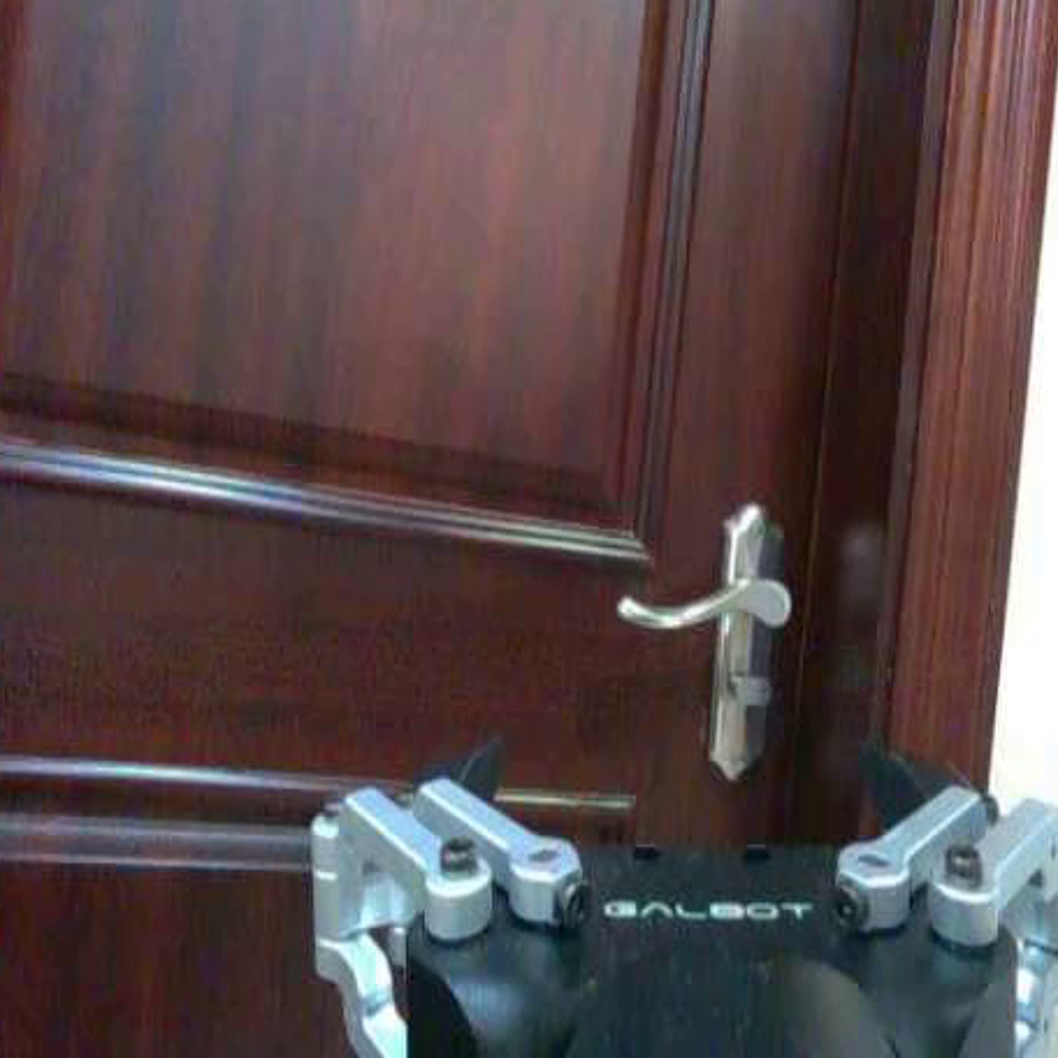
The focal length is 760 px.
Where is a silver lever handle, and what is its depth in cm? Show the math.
Position in the image: (762, 599)
Edge pixels: (618, 606), (789, 602)
Apparent span = sqrt((789 - 618)**2 + (606 - 602)**2) = 171 px
Physical span ~ 11.8 cm
Distance = focal length * physical span / apparent span = 760 * 11.8 / 171 = 52.4 cm
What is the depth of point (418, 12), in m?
0.49
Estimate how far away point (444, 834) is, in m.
0.14
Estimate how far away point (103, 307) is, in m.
0.45
